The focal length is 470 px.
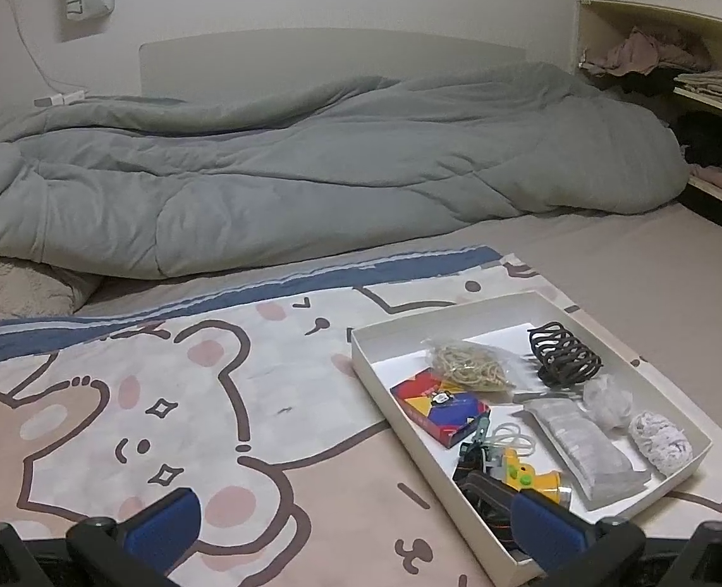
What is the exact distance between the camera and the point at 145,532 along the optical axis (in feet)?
0.306

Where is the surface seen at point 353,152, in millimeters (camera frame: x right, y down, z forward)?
(-13, -268, 871)

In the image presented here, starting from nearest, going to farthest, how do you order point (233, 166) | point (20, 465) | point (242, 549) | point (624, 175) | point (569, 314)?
point (242, 549)
point (20, 465)
point (569, 314)
point (233, 166)
point (624, 175)

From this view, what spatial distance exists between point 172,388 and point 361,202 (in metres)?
0.476

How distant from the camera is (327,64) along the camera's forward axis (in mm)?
1193

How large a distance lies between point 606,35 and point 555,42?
245mm

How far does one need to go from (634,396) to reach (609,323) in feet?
0.676

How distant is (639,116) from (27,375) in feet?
5.011

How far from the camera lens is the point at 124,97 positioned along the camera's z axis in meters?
0.990

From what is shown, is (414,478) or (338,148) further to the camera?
(338,148)

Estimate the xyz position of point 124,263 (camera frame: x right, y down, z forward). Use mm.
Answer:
(-367, -60, 676)

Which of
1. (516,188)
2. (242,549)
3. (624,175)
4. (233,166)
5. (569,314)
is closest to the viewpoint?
(242,549)

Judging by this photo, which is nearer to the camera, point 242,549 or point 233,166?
point 242,549

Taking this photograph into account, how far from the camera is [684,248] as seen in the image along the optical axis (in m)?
0.919

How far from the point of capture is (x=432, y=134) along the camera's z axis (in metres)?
0.945

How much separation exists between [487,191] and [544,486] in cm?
71.0

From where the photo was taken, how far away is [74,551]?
71mm

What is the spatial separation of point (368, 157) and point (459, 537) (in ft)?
2.301

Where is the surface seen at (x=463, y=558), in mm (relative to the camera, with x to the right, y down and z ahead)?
(82, 204, 321)

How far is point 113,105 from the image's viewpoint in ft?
2.725

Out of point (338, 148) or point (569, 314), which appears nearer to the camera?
point (569, 314)

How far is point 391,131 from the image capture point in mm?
945

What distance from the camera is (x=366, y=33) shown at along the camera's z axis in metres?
1.194
